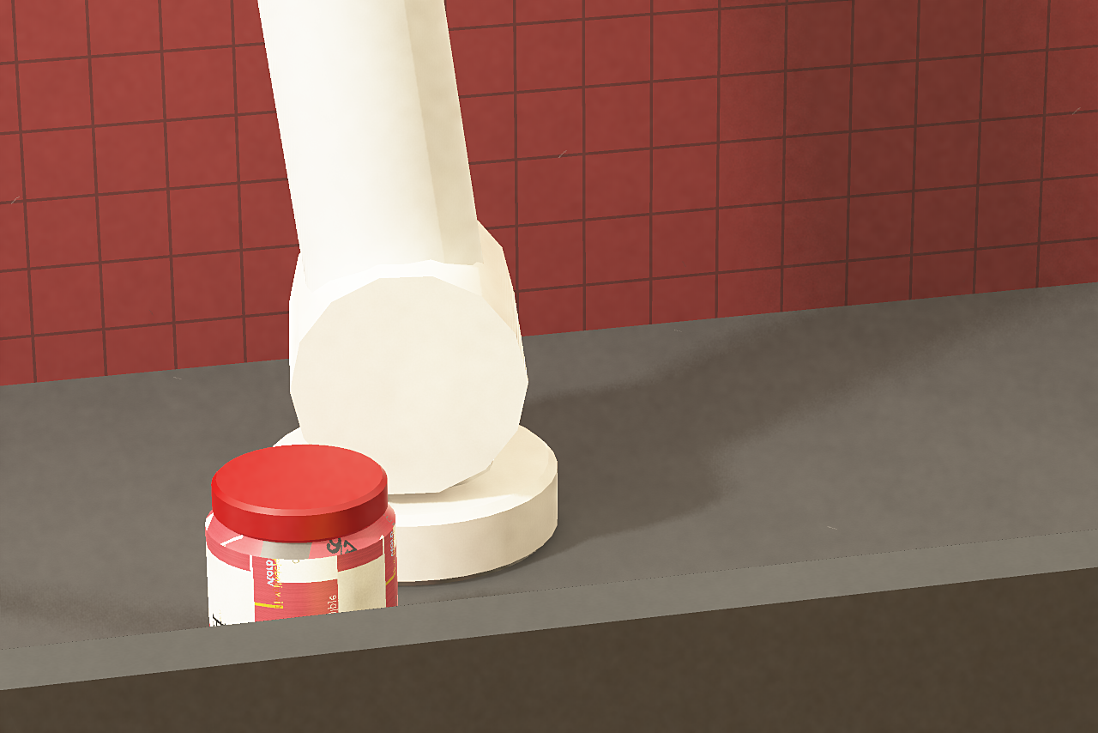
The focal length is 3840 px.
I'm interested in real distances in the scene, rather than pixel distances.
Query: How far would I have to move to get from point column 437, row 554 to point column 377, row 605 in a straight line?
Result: 0.14 metres
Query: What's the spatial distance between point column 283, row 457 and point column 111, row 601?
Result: That's roughly 0.15 metres.
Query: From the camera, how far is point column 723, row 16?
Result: 2.00 metres or so.
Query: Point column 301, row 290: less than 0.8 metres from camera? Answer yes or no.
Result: No.
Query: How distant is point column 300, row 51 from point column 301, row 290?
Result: Approximately 0.13 metres.
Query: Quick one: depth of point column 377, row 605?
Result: Roughly 1.59 metres.
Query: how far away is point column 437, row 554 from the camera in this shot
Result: Its depth is about 1.73 metres.
